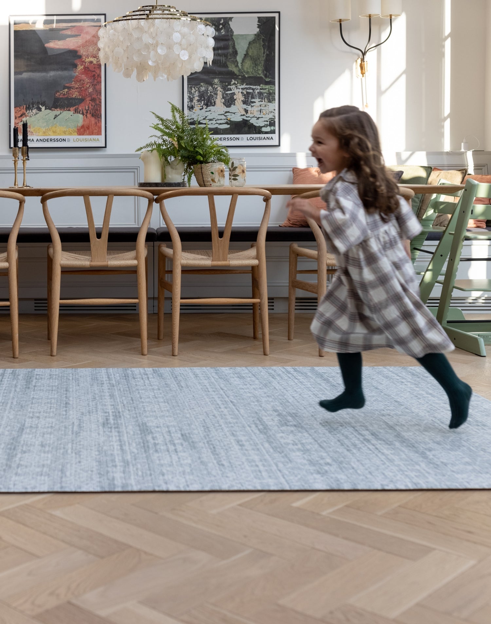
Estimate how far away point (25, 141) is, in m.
3.812
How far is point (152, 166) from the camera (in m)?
3.869
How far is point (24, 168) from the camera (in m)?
3.867
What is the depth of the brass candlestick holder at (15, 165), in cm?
392.2
